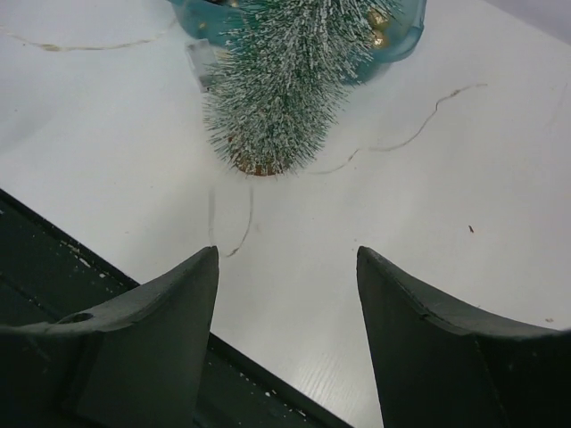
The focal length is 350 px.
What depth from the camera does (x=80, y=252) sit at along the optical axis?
377mm

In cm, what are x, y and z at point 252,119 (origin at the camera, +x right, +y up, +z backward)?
(-3.5, 9.0, -32.6)

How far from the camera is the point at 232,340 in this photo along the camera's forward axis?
0.36 m

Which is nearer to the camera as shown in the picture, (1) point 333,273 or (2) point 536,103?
(1) point 333,273

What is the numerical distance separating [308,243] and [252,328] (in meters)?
0.11

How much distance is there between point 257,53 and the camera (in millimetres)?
268

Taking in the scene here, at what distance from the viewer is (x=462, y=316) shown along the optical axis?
7.5cm

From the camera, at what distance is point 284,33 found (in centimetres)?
24.3

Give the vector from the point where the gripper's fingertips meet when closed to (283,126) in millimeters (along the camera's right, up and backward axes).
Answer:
(-5, 101, -176)

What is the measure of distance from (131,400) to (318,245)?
0.35m

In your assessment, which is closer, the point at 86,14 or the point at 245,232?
the point at 245,232

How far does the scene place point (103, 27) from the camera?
19.23 inches

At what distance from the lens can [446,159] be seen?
477mm

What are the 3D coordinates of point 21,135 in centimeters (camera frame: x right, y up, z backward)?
(-32.4, 9.8, -41.7)

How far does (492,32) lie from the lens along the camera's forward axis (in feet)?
1.91

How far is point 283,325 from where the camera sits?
376 mm

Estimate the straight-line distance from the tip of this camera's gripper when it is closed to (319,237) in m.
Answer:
0.27

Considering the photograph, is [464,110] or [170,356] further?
[464,110]

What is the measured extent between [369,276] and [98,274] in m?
0.34

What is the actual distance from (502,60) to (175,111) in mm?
520

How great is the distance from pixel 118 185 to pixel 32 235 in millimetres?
102

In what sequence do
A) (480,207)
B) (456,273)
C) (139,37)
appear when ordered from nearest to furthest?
(456,273), (480,207), (139,37)

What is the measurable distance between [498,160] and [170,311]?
0.52 m

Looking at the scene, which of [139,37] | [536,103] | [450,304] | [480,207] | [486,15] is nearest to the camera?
[450,304]

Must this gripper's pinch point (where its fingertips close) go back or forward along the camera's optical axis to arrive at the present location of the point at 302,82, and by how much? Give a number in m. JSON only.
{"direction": "forward", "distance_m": 0.128}

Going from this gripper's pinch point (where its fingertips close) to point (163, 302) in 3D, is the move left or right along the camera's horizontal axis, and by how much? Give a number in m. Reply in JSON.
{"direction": "left", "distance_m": 0.030}

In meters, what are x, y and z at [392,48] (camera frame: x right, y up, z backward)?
(0.127, 0.207, -0.428)
